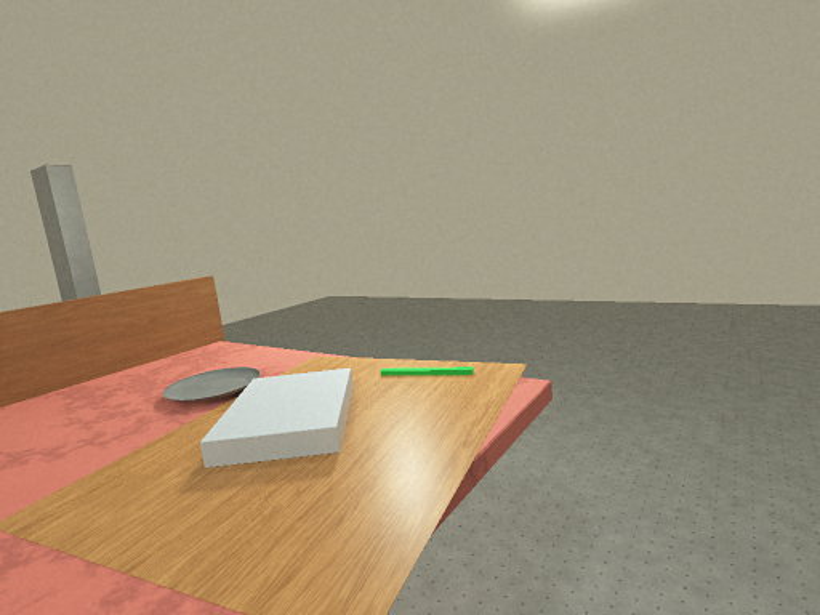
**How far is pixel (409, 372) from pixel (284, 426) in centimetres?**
25.5 centimetres

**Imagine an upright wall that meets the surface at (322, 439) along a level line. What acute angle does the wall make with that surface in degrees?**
0 deg

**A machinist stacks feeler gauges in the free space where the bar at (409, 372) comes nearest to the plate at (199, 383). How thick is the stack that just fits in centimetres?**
19.4 centimetres

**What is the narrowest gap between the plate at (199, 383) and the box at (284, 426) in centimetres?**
2.6 centimetres

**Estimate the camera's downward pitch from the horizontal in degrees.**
11 deg

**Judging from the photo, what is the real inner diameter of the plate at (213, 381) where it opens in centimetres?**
14.1 centimetres

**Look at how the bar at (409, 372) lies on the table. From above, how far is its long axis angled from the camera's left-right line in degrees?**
15 deg

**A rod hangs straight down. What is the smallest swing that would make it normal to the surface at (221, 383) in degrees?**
2 deg

